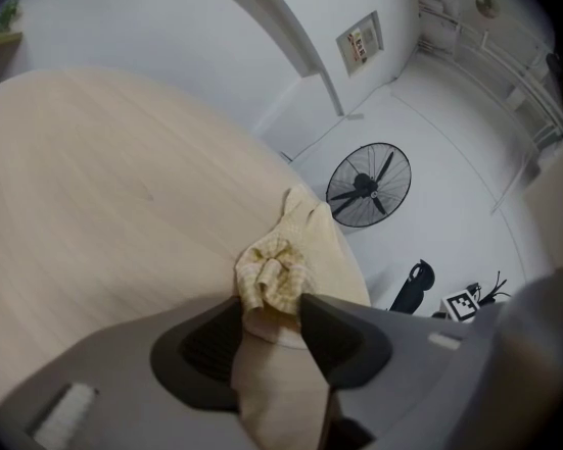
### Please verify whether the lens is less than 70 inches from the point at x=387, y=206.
Yep.

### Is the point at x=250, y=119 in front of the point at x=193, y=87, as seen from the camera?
Nope.

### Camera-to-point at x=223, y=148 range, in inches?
11.3

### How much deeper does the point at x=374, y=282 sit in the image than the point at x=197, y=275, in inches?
52.4

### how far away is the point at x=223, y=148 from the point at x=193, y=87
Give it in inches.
34.3

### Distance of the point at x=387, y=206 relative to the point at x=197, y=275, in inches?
60.1

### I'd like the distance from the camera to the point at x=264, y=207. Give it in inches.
8.1

